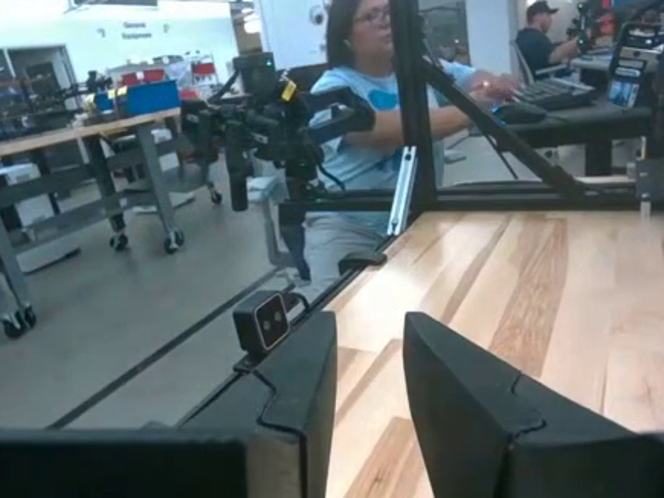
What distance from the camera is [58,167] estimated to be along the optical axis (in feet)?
10.75

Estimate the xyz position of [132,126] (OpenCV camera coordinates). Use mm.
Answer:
(-1208, -741, 2945)

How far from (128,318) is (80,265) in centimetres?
125.3

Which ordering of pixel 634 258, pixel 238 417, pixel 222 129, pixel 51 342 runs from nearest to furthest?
pixel 238 417 < pixel 634 258 < pixel 222 129 < pixel 51 342

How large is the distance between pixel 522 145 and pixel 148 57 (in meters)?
4.70

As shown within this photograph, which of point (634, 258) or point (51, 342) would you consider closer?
point (634, 258)

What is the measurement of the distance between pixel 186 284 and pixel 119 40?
9.766 feet

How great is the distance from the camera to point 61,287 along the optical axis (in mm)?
3070

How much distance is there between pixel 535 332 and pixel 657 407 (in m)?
0.12

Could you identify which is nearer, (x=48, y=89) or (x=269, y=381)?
(x=269, y=381)

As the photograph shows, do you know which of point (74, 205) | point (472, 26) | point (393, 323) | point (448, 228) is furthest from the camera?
point (472, 26)

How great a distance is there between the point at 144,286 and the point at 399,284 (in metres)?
2.58

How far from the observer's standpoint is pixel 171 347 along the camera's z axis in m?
2.14

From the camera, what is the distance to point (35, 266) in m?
3.55

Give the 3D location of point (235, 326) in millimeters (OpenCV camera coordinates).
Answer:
(-90, 72, 458)

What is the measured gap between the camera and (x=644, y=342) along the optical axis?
0.40 m

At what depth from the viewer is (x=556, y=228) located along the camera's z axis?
654 mm

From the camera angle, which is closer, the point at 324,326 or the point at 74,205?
the point at 324,326

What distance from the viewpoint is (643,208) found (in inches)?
25.65

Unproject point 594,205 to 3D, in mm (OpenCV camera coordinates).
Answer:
(367, -61, 695)

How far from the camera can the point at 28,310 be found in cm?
259.8

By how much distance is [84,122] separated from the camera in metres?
3.05

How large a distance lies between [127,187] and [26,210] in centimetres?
66.5
